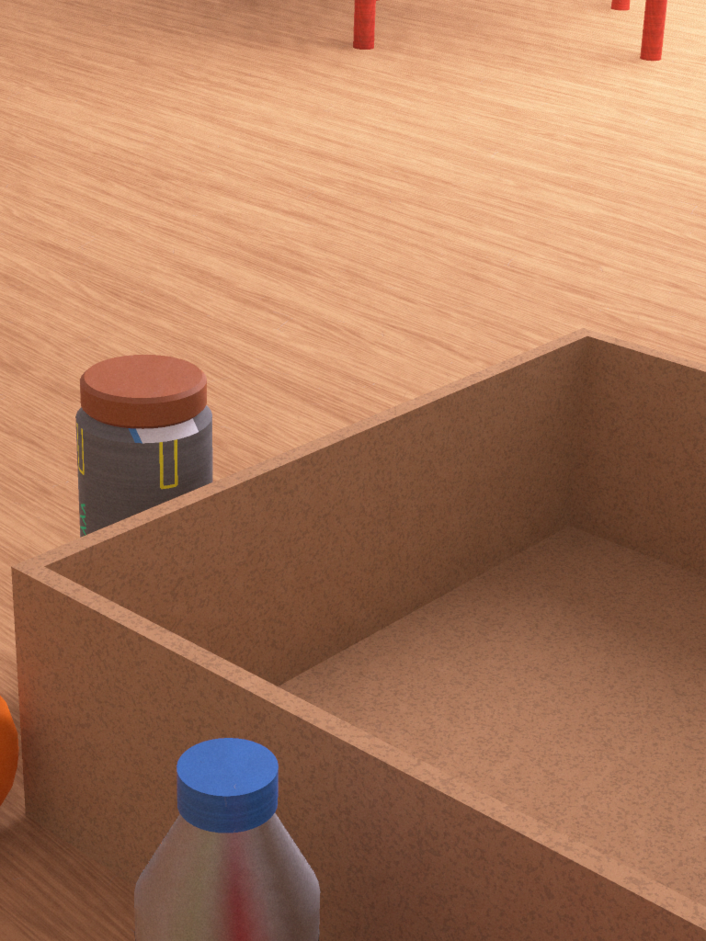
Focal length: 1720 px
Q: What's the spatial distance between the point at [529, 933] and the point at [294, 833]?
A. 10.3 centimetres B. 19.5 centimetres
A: A.
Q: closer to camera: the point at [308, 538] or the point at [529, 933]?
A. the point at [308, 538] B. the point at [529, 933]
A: B.
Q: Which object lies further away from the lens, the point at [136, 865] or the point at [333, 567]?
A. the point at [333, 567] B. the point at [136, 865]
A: A.
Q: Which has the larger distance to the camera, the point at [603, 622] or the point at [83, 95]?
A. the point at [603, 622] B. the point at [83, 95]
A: B.
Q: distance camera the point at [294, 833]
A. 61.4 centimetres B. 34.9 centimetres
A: A.
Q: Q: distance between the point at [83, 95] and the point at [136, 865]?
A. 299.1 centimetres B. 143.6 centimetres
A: B.
